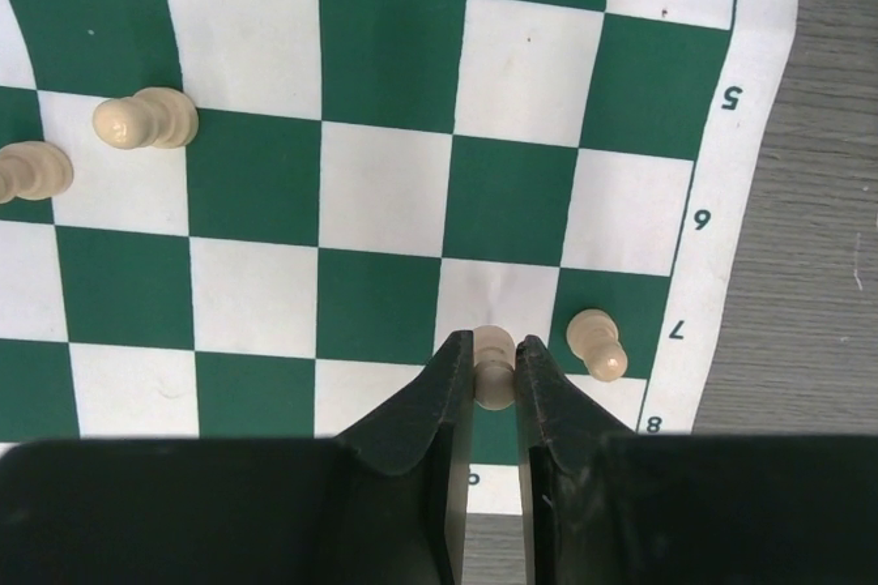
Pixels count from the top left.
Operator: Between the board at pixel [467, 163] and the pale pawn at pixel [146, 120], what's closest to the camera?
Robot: the pale pawn
